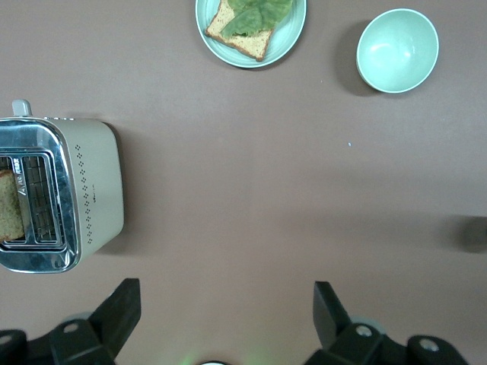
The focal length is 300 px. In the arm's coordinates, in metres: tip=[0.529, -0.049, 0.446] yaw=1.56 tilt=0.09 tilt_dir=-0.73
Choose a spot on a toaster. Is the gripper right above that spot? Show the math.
Toaster: pixel (63, 161)
Spot straight below the gripper: (254, 181)
Error right in the picture ≈ -0.281 m
Error up in the picture ≈ 0.059 m
Picture right, in the arm's axes = (cos(yaw), sin(yaw)) = (cos(1.56), sin(1.56)) = (0.011, 1.000)
Picture up, in the arm's axes = (-sin(yaw), cos(yaw)) = (-1.000, 0.011)
Move = error right × picture right + error up × picture up = -0.281 × (0.011, 1.000) + 0.059 × (-1.000, 0.011) = (-0.062, -0.280) m
Goal = tip + move = (0.529, -0.049) + (-0.062, -0.280) = (0.467, -0.329) m
Distance to move = √((-0.062)² + (-0.280)²) = 0.287 m
Lined up (within 0.02 m)? 0.287 ≥ 0.02, so no
